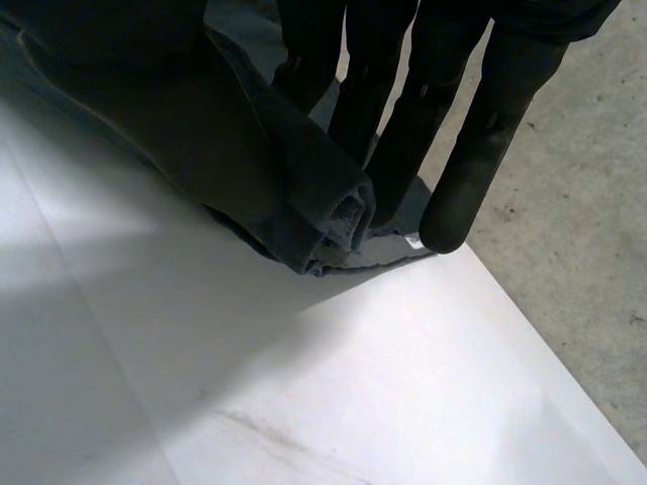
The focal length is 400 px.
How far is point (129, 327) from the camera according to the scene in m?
0.150

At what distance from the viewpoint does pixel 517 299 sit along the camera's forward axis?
0.567m

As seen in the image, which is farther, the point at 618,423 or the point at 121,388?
the point at 618,423

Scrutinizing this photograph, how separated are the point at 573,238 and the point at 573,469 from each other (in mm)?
302

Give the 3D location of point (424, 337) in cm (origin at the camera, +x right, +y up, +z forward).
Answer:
(7.6, -7.2, 29.2)

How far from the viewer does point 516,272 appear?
56.5cm

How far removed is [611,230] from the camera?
0.504m

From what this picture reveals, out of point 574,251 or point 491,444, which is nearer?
point 491,444

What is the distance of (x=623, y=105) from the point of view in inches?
19.05

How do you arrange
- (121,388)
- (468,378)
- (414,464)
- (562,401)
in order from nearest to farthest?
(121,388), (414,464), (468,378), (562,401)

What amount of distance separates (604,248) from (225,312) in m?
0.524

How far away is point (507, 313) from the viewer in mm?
501

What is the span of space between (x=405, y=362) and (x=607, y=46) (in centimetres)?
49.2

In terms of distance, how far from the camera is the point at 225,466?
0.452ft

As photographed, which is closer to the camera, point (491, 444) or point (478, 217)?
point (491, 444)

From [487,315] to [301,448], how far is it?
325mm

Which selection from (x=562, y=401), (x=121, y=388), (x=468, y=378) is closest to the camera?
(x=121, y=388)

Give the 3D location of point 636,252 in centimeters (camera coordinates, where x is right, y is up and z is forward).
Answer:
(39.6, -1.6, 49.3)

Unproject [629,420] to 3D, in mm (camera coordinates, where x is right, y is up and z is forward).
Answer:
(404, -238, 516)

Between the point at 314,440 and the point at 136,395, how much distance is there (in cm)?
7.6

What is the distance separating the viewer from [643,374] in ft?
1.650

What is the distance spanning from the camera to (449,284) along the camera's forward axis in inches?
16.10

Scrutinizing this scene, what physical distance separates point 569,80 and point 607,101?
0.170 feet
